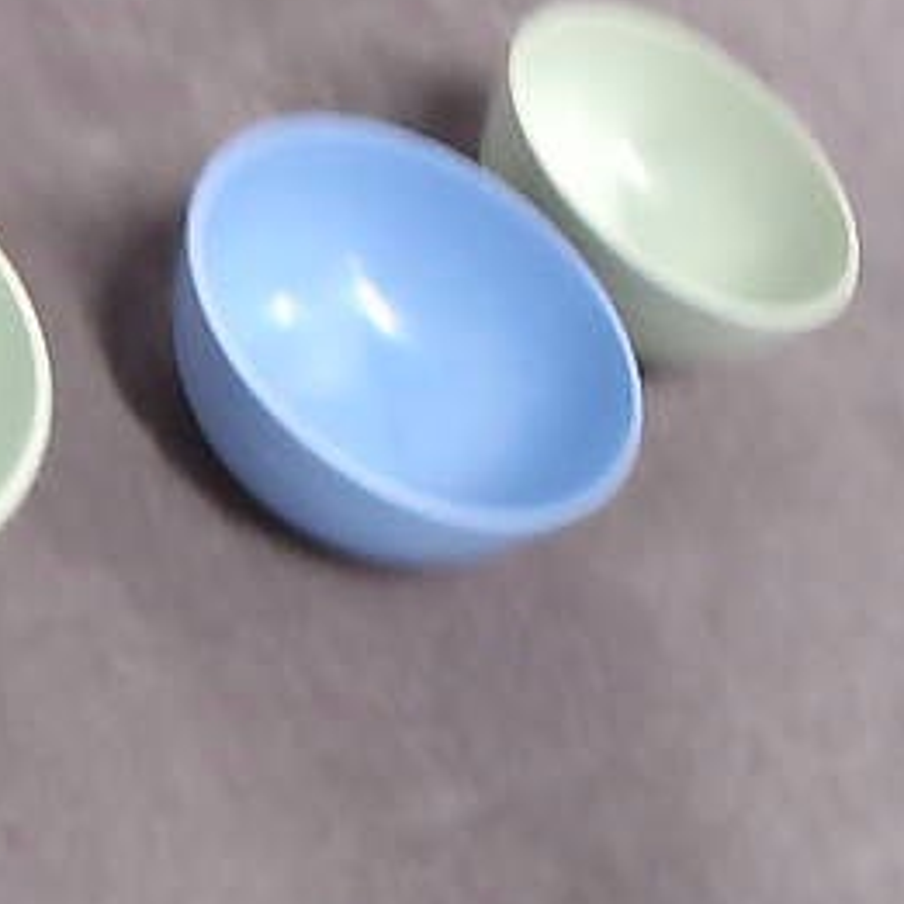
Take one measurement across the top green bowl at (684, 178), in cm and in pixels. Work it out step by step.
True size ≈ 14.0 cm
Edge pixels: (540, 12), (795, 331)
Apparent size = √((795 - 540)² + (331 - 12)²) = 408 px
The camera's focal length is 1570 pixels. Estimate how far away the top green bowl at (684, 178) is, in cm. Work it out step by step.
Depth = focal length · true size / apparent size = 1570 · 14.0 / 408 = 53.9 cm
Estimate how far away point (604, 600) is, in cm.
47.8
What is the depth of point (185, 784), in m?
0.379
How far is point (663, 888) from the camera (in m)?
0.430
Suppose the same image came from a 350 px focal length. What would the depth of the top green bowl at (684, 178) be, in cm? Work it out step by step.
Depth = focal length · true size / apparent size = 350 · 14.0 / 408 = 12.0 cm
